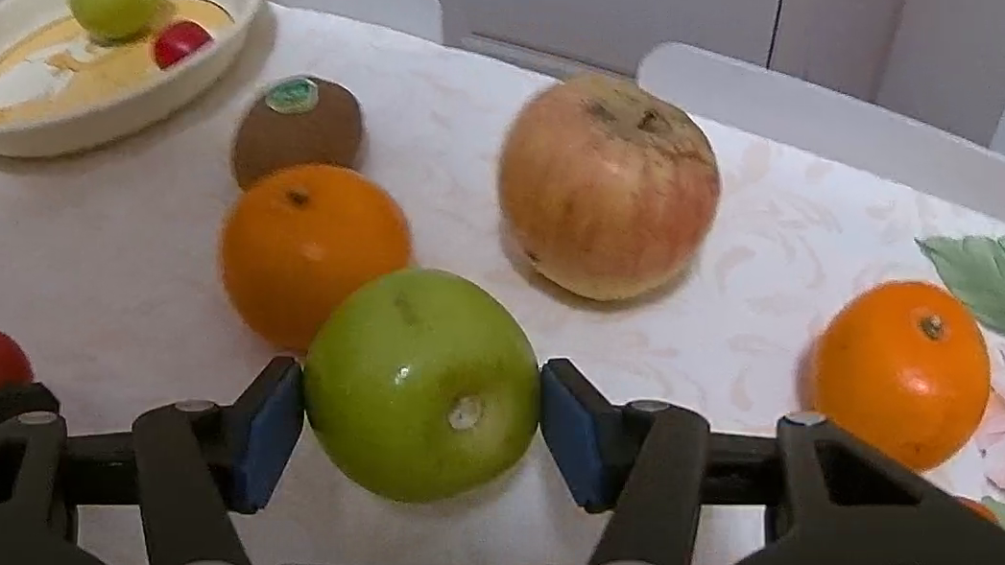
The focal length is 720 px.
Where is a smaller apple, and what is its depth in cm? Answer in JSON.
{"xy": [179, 39], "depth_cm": 33.7}
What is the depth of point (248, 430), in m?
0.102
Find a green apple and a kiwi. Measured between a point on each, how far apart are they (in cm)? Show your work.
Green apple: pixel (418, 373), depth ~ 12.2 cm
Kiwi: pixel (297, 122), depth ~ 26.3 cm
Gap in the image plane ~ 7.5 cm
Depth gap = 26.3 - 12.2 = 14.1 cm
Total distance = sqrt(gap in the image plane**2 + depth gap**2) = sqrt(7.5**2 + 14.1**2) = 16.0 cm
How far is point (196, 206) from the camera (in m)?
0.284
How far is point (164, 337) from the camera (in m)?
0.232
